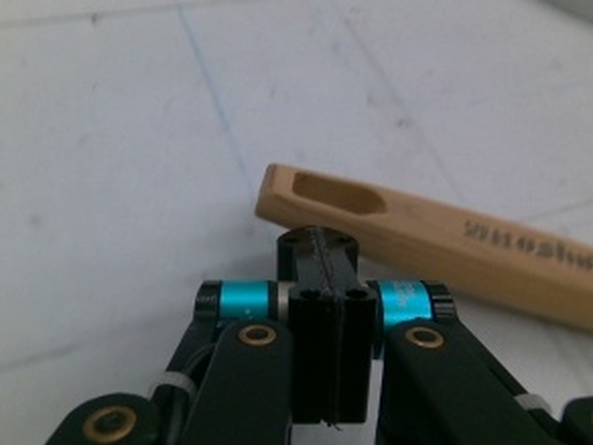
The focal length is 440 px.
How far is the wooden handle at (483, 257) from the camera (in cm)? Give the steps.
Real size ≈ 2.0 cm
Endpoints: (473, 294), (495, 218)
Size in pixels = √((495 - 473)² + (294 - 218)²) = 79 px
Distance = focal length × real size / size in pixels = 440 × 2.0 / 79 = 11.1 cm
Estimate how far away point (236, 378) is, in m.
0.06
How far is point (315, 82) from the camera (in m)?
0.16
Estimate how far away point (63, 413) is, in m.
0.10
